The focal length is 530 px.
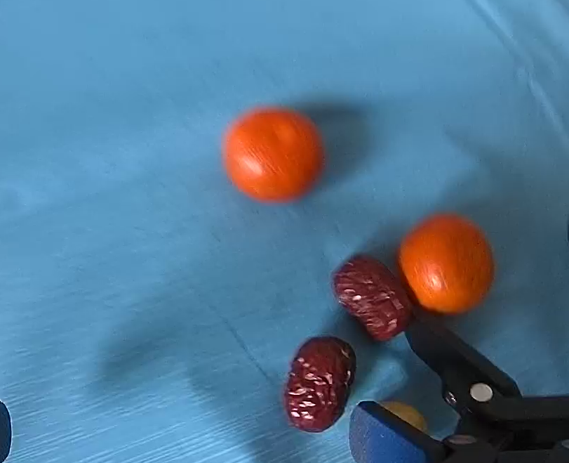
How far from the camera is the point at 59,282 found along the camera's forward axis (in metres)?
0.16

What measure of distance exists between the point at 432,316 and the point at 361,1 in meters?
0.17

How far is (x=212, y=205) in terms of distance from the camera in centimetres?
18.7

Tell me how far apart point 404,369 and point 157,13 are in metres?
0.19

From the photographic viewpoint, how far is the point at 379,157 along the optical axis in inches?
8.34

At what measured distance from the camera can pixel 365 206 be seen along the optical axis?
0.20m

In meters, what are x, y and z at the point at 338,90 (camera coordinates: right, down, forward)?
(0.025, -0.062, 0.223)

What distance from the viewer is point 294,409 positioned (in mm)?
156

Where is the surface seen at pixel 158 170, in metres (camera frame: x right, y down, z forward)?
(-0.046, -0.023, 0.189)

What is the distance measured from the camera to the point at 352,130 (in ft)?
0.71

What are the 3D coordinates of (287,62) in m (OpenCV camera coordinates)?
(0.003, -0.075, 0.225)

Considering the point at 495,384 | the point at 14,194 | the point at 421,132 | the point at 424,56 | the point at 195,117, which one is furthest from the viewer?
the point at 424,56

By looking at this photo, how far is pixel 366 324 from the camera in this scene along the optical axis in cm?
17.6

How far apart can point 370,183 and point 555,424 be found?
0.379ft

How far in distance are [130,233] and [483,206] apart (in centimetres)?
14.5

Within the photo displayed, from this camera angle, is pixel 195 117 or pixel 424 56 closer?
pixel 195 117

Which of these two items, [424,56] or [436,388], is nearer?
[436,388]

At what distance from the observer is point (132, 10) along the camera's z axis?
22.3 centimetres

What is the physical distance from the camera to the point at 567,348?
195 mm

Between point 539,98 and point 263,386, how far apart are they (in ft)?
0.70

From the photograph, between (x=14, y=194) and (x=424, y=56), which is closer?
(x=14, y=194)

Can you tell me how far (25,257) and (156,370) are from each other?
0.200 ft

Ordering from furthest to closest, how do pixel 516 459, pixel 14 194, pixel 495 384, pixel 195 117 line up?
pixel 195 117
pixel 14 194
pixel 495 384
pixel 516 459
